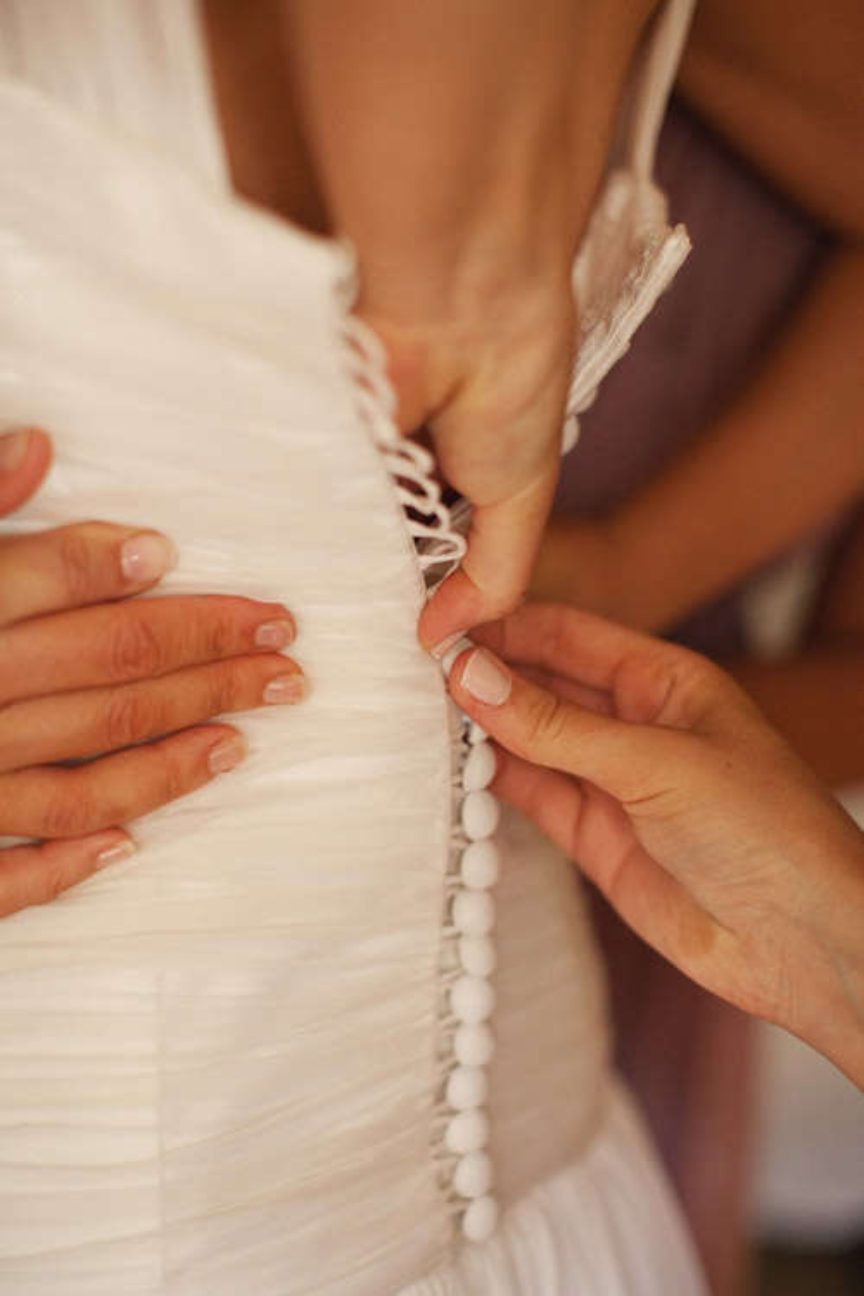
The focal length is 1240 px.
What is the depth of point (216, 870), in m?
0.304
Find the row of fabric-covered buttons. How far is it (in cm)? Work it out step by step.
Position in the image: (476, 992)
Endpoints: (460, 645), (470, 1241)
Size in pixels = sqrt((470 - 460)**2 + (1241 - 645)**2) = 596 px
Real size ~ 16.5 cm
Depth = focal length * real size / size in pixels = 1240 * 16.5 / 596 = 34.3 cm
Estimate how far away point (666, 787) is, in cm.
33.9
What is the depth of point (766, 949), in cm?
36.2
